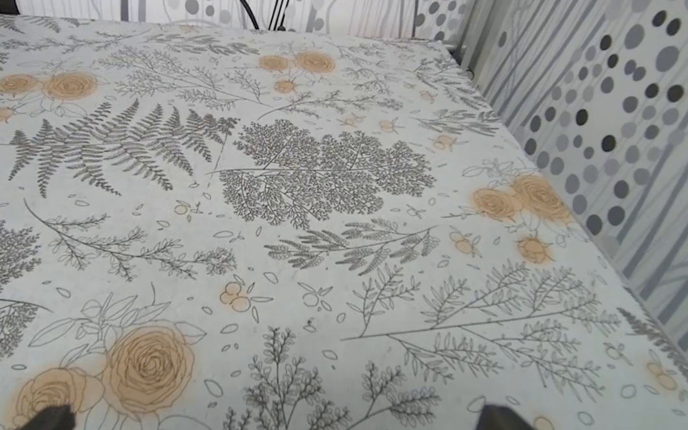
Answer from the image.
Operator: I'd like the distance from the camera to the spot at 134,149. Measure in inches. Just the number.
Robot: 10.9
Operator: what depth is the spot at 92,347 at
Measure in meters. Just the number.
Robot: 0.188
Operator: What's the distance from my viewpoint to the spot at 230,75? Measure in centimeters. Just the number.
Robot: 36.2
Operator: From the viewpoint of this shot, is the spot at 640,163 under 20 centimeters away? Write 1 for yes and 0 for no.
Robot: 0
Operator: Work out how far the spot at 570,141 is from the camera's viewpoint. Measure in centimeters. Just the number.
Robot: 40.8
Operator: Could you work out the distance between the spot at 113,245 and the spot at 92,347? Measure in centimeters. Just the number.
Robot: 5.6
